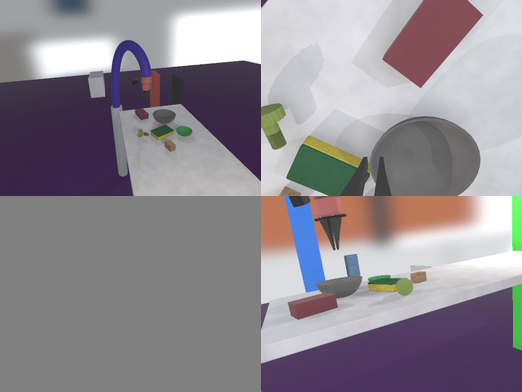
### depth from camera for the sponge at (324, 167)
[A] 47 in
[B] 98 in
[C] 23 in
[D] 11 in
[D]

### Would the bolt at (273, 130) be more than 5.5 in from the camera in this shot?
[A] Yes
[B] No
[A]

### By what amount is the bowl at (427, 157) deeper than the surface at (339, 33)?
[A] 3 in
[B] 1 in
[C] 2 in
[A]

